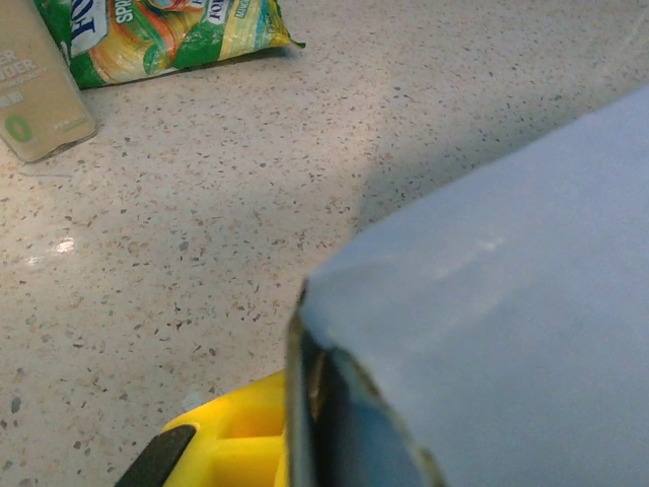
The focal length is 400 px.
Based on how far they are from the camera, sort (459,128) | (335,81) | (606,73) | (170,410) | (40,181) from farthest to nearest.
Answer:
(606,73)
(335,81)
(459,128)
(40,181)
(170,410)

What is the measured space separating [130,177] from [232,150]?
0.182 feet

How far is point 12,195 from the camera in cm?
19.7

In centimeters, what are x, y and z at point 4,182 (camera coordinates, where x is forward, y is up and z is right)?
(20.2, 3.1, -16.5)

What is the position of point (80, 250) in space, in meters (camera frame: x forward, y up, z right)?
(0.181, -0.003, -0.113)

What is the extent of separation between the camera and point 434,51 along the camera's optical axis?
288mm

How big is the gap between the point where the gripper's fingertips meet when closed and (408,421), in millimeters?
27

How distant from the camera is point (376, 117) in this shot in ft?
0.798

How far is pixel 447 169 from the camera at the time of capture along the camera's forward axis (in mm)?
221

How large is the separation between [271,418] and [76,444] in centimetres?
10.9

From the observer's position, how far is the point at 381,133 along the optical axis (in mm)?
235

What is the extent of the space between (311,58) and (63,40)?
0.159 meters

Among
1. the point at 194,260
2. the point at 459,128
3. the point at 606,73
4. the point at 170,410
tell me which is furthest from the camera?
the point at 606,73

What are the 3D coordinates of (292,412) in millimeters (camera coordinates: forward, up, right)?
(68, -29, -6)

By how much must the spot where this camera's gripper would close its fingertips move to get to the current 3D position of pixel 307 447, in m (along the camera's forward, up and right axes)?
(-0.035, 0.004, -0.004)

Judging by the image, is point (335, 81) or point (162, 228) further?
point (335, 81)

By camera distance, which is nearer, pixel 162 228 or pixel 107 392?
pixel 107 392

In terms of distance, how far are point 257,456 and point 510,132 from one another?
243 millimetres

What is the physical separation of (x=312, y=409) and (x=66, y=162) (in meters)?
0.210

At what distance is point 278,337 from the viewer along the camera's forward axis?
16.2cm

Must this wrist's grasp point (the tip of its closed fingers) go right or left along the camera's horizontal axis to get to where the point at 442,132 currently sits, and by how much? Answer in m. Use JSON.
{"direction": "right", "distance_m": 0.070}

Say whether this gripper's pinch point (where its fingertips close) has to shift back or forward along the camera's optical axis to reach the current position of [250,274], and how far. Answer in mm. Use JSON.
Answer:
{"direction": "forward", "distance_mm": 85}

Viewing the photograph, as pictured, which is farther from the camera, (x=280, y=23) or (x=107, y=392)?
(x=280, y=23)

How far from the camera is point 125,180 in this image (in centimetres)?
20.6

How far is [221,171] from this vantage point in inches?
8.35

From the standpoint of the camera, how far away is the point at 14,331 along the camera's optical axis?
158mm

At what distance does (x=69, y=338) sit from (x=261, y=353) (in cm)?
7.8
